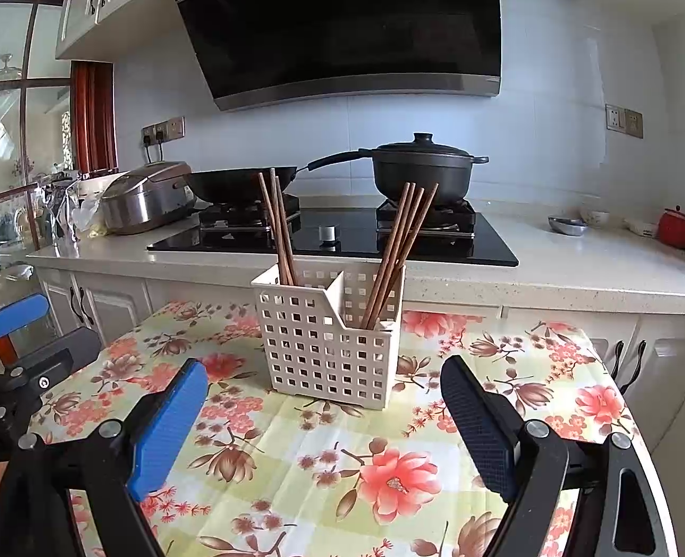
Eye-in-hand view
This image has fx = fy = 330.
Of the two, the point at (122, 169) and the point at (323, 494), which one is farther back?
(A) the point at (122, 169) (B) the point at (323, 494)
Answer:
(A) the point at (122, 169)
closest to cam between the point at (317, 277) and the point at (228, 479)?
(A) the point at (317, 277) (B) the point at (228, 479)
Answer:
(B) the point at (228, 479)
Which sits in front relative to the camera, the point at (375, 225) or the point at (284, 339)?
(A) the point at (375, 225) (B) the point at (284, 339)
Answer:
(B) the point at (284, 339)
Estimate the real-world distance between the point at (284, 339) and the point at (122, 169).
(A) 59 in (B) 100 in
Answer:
(A) 59 in
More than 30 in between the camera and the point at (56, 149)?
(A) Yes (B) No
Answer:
(A) Yes
